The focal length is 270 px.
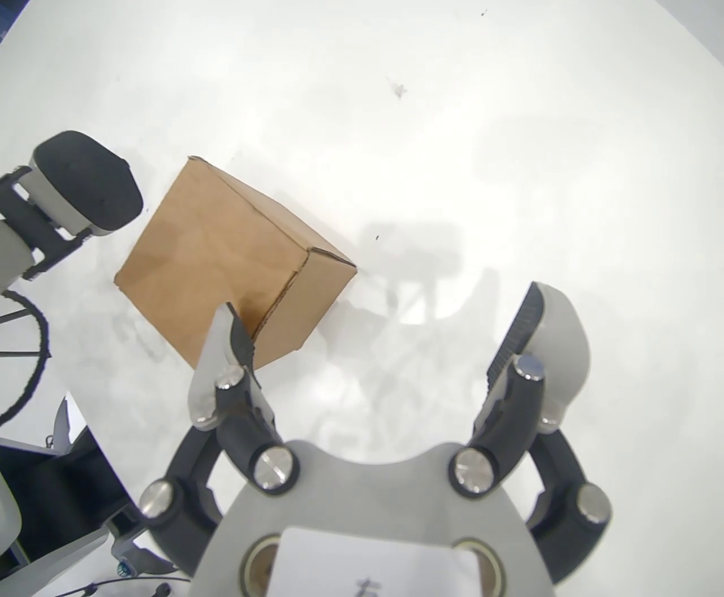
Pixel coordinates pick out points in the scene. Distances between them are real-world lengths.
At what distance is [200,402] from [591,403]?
0.212 meters

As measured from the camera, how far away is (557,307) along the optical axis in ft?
0.273

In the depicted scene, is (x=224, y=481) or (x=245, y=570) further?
(x=224, y=481)

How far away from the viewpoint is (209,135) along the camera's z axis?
0.213 metres

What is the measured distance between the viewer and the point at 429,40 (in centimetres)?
18.4

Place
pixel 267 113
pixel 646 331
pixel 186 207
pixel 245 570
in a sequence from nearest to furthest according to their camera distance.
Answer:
pixel 245 570
pixel 186 207
pixel 646 331
pixel 267 113

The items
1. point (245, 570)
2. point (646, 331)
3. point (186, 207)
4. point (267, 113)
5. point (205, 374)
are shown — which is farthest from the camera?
point (267, 113)

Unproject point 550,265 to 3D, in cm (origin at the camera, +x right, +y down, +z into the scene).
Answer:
(11.3, -1.2, 17.0)

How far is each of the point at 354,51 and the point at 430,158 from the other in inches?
4.03

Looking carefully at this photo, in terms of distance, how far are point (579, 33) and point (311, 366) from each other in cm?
29.2

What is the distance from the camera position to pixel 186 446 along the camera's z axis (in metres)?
0.073

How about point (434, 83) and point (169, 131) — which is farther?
point (169, 131)

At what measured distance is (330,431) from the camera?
7.60 inches

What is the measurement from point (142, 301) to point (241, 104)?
17.3 centimetres

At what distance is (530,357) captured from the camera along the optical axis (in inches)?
2.99

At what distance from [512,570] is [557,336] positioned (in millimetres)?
57

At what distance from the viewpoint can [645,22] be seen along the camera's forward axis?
6.25 inches

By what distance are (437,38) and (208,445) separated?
0.262 meters

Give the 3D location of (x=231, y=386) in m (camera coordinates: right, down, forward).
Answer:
(-0.042, 0.031, 0.080)

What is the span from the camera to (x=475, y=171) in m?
0.178

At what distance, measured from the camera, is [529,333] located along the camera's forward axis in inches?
3.27

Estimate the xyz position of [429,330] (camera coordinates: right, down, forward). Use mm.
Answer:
(40, 31, 182)
